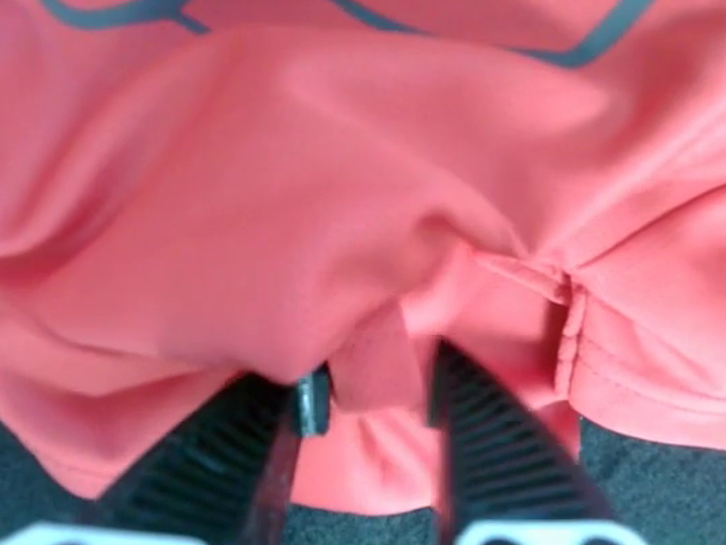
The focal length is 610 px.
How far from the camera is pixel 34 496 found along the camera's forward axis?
0.169 metres

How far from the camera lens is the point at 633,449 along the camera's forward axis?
6.60 inches

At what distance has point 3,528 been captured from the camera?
172mm

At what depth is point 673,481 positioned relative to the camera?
0.563 feet

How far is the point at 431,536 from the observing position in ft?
0.573

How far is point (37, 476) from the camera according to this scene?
16.7 centimetres

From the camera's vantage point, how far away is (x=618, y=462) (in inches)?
6.66
